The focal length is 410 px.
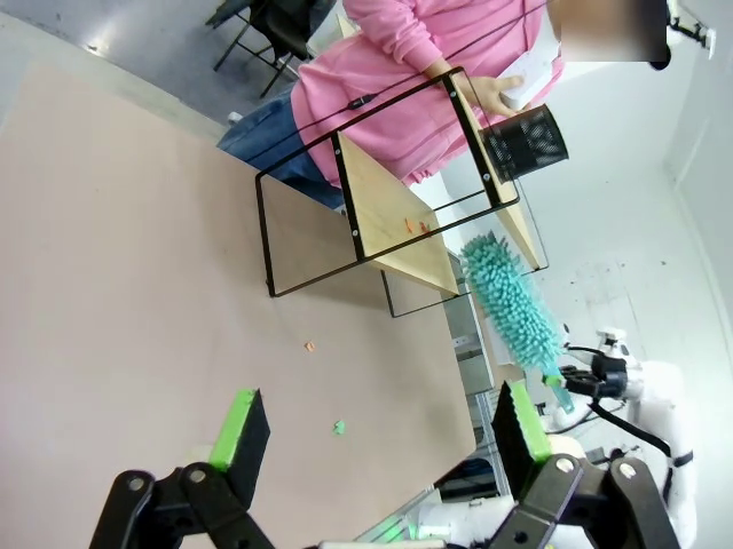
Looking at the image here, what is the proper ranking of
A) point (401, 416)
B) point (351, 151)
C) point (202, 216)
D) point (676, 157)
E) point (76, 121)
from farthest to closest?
point (676, 157), point (401, 416), point (351, 151), point (202, 216), point (76, 121)

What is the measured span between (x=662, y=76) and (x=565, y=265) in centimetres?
186.8

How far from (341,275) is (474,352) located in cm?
157.4

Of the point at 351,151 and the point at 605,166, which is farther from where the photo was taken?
the point at 605,166

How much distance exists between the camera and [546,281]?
3.484 m

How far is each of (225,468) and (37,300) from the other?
0.293 m

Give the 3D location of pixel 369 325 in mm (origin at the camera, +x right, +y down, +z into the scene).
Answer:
(-11, 59, 802)

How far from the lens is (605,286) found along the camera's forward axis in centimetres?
319.3

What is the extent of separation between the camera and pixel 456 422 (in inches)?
41.93

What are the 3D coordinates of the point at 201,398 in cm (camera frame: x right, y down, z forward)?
(-18.0, 10.7, 39.3)

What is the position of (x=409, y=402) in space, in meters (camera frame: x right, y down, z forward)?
(0.073, 0.226, 0.852)

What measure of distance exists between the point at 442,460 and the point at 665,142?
3.580 m

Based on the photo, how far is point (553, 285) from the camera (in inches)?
135.33

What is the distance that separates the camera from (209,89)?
1.616 m

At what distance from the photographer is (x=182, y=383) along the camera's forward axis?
0.379 meters

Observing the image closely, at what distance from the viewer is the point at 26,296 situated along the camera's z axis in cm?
25.1

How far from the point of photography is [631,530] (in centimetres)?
6.9

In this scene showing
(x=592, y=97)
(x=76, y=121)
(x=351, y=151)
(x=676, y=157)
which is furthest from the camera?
(x=676, y=157)

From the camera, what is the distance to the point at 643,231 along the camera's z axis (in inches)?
123.16

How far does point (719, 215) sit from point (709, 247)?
1.165 feet

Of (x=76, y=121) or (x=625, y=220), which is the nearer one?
(x=76, y=121)

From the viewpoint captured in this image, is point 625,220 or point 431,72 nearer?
point 431,72

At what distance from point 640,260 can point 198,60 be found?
3.559 m
